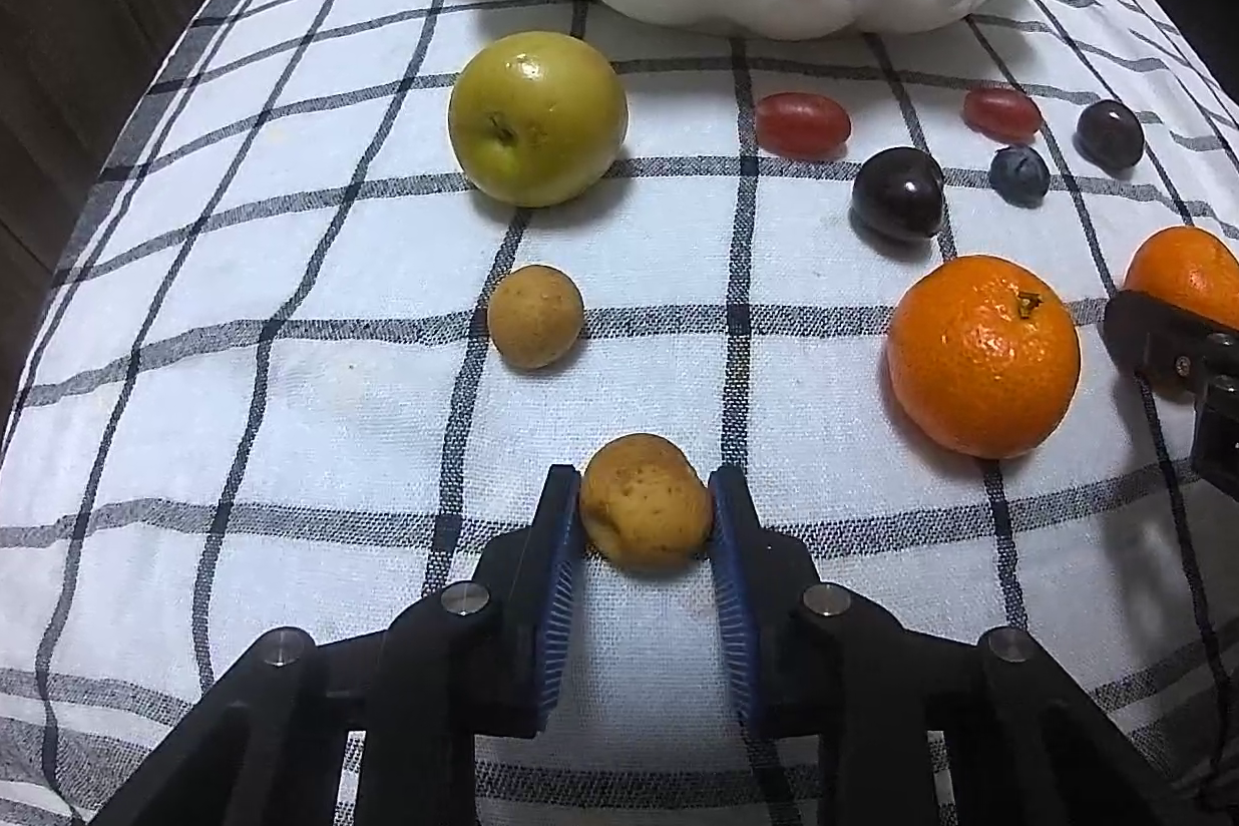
1. Please work out how wide the small brown fruit is.
(A) 0.6 centimetres
(B) 0.3 centimetres
(C) 1.2 centimetres
(D) 2.4 centimetres
(D) 2.4 centimetres
2. Which sits in front relative to the camera, the checked cloth or the small brown fruit?
(A) the checked cloth
(B) the small brown fruit
(B) the small brown fruit
